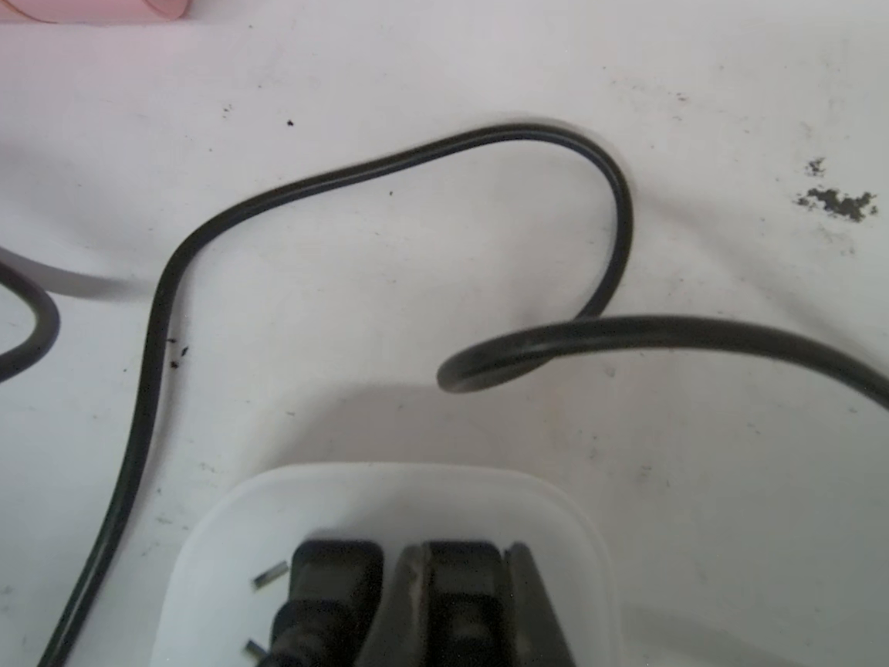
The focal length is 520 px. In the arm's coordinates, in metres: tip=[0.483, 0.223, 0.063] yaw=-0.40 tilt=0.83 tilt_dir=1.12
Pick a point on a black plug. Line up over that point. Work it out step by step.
Black plug: pixel (462, 580)
Going straight down, the gripper lands at: (468, 572)
Error right in the image ≈ -0.001 m
Error up in the image ≈ 0.001 m
Image right, in the arm's axes = (cos(yaw), sin(yaw)) = (cos(-0.40), sin(-0.40)) = (0.921, -0.389)
Image up, in the arm's axes = (-sin(yaw), cos(yaw)) = (0.389, 0.921)
Move = error right × image right + error up × image up = -0.001 × (0.921, -0.389) + 0.001 × (0.389, 0.921) = (-0.001, 0.001) m
Goal = tip + move = (0.483, 0.223) + (-0.001, 0.001) = (0.482, 0.224) m
Distance to move = √((-0.001)² + 0.001²) = 0.001 m
Lined up to begin with (within 0.02 m)? 0.001 < 0.02, so yes
